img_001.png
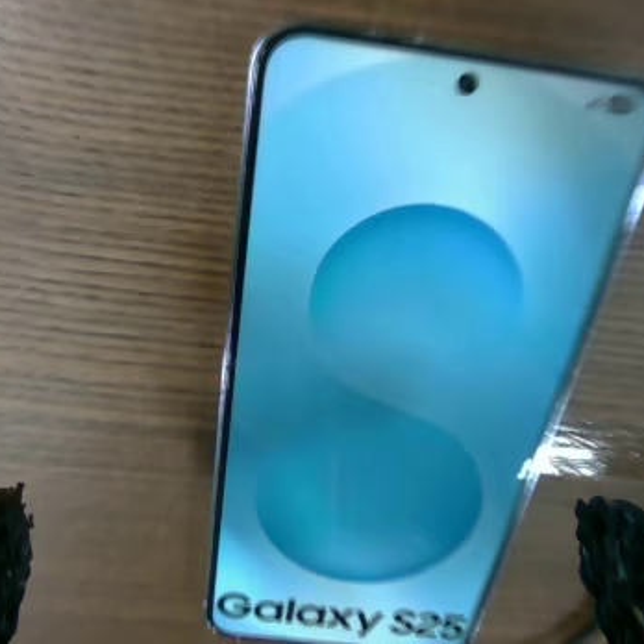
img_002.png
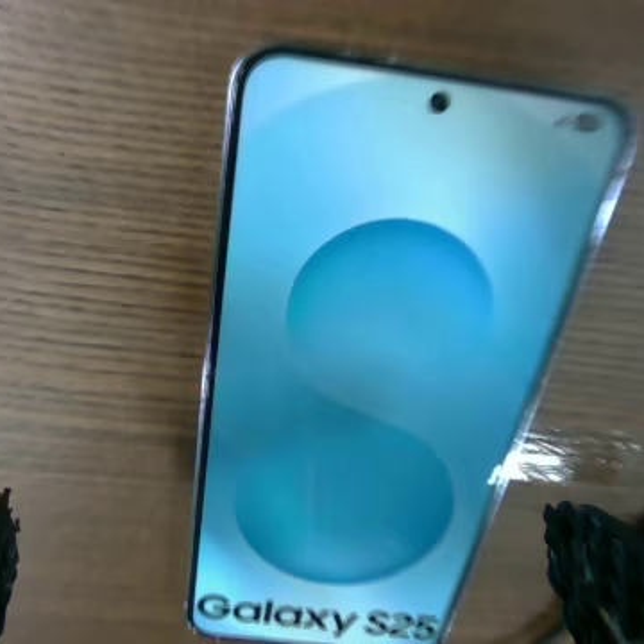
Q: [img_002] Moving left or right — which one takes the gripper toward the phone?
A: Right
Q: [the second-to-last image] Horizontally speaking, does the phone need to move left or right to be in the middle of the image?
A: Left
